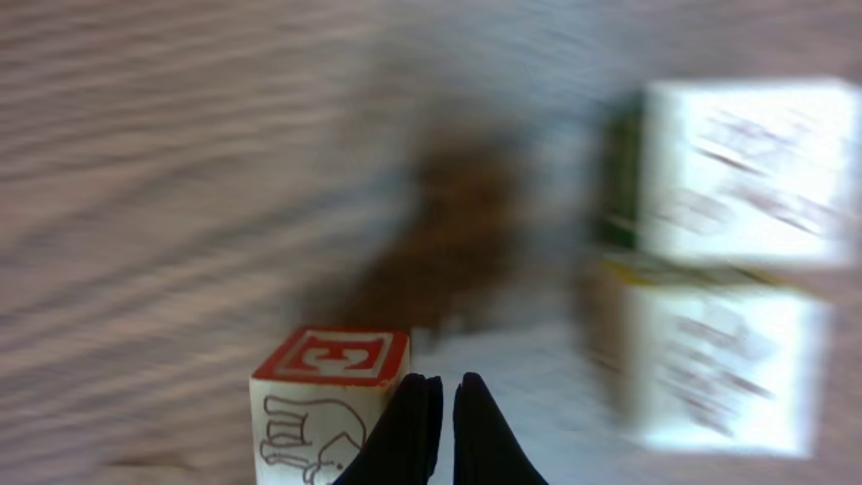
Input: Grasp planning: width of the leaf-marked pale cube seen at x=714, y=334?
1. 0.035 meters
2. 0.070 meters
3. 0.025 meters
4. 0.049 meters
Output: 1
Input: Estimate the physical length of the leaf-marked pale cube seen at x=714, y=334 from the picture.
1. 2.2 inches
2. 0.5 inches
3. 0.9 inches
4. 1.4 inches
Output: 1
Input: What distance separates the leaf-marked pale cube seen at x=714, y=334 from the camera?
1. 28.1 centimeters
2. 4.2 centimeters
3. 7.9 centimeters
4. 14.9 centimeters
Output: 3
